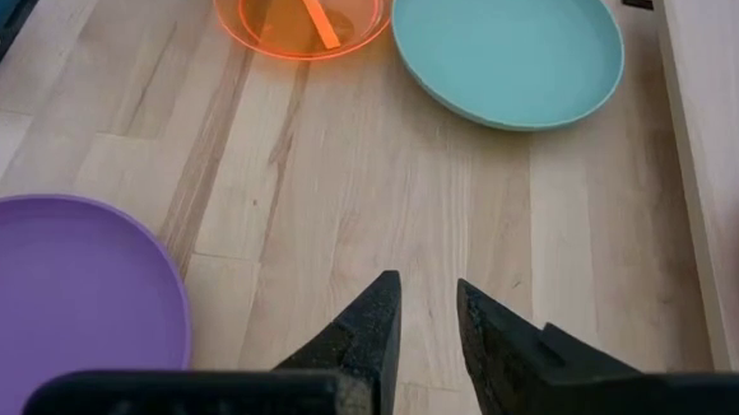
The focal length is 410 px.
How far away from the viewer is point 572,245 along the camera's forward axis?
0.30 m

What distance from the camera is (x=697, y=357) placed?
0.27 meters

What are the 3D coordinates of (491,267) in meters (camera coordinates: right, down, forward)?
(0.086, 0.043, 0.287)

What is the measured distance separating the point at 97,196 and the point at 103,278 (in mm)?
61

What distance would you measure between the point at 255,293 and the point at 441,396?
135 mm

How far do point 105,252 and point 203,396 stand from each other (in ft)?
0.90

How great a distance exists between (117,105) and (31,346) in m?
0.17

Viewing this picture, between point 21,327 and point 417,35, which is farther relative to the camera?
point 417,35

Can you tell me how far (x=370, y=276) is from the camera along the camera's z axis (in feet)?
0.92

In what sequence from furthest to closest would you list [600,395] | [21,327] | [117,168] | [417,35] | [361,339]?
1. [417,35]
2. [117,168]
3. [21,327]
4. [361,339]
5. [600,395]

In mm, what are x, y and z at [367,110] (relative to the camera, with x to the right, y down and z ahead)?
(-1, -78, 332)

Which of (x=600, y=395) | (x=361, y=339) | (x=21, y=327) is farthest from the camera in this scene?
(x=21, y=327)

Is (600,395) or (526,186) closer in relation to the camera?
(600,395)

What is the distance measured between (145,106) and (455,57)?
0.25 meters

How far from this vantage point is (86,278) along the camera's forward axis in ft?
0.85

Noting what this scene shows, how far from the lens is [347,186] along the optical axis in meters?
0.30

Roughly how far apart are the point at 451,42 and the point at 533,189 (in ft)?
0.48

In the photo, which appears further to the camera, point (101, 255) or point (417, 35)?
point (417, 35)

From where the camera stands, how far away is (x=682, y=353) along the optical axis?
0.895ft

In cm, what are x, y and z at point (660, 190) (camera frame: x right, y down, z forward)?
(23.4, -1.4, 32.3)

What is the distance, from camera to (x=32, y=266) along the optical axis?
0.852 feet

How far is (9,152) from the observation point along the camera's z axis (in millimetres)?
295

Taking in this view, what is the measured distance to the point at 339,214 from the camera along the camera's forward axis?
0.29 metres
